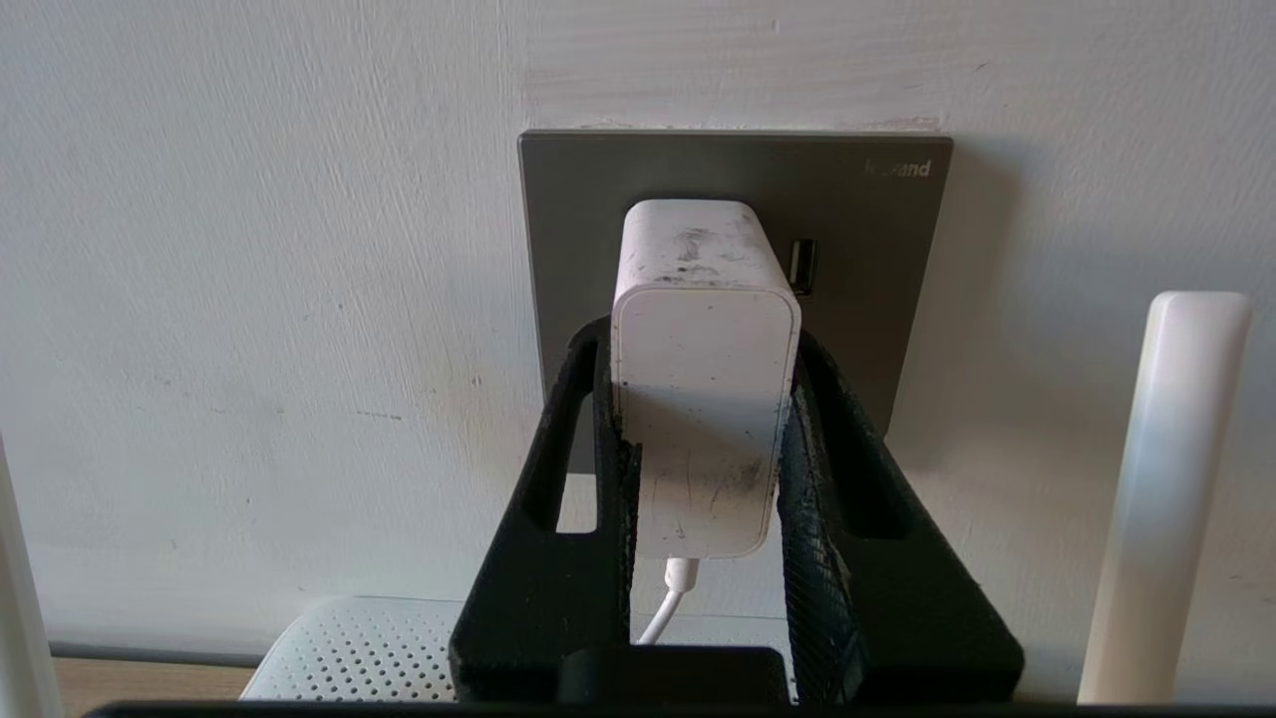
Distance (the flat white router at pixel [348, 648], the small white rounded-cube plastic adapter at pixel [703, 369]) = 0.166 meters
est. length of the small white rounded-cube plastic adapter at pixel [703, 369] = 0.069 meters
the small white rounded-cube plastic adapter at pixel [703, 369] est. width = 0.029 meters
